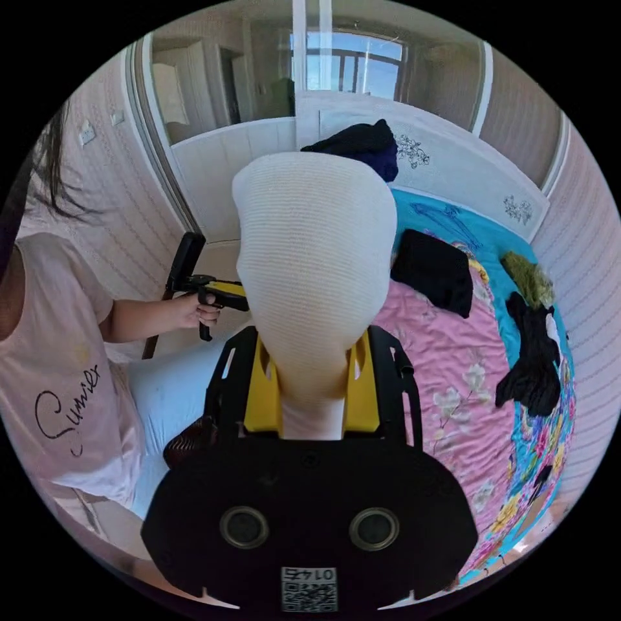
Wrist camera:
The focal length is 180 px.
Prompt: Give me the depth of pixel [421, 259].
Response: ~531 millimetres.

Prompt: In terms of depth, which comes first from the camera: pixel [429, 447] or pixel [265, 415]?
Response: Pixel [265, 415].

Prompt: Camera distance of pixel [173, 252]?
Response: ~1166 millimetres.

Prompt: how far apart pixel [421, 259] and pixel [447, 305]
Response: ~180 millimetres.

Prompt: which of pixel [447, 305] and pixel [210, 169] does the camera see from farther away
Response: Pixel [210, 169].

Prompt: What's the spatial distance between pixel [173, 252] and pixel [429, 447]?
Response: ~1877 millimetres.

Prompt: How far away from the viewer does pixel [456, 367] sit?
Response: ~414 millimetres.

